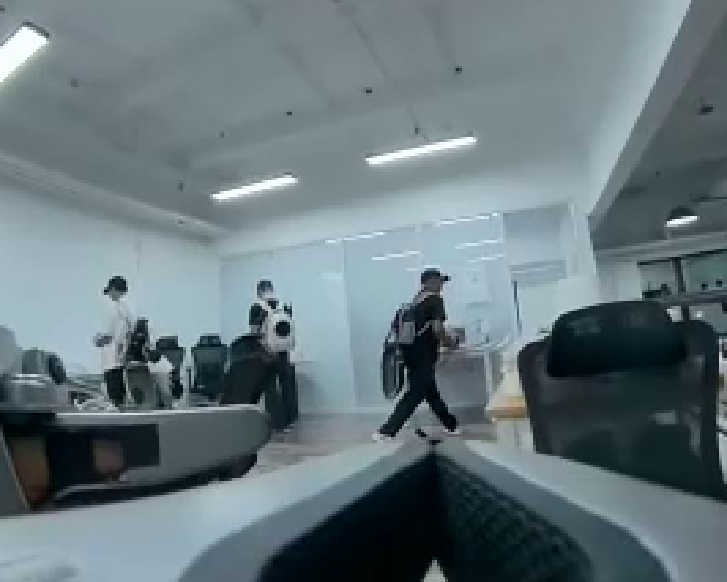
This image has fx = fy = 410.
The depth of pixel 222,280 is 6304 millimetres.
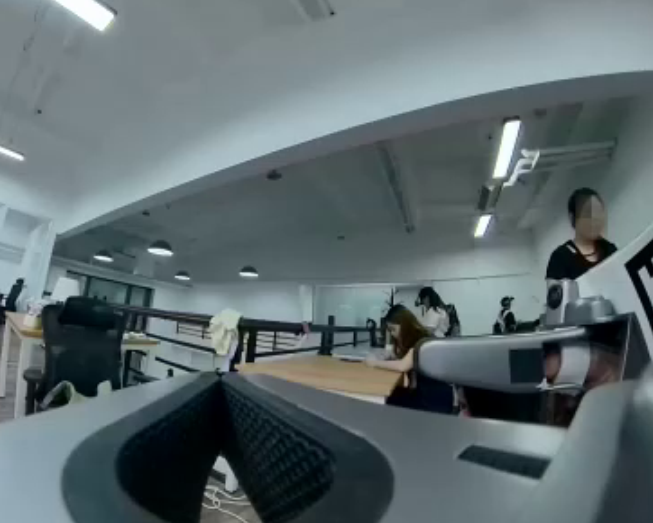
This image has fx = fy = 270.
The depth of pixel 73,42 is 1539 millimetres.
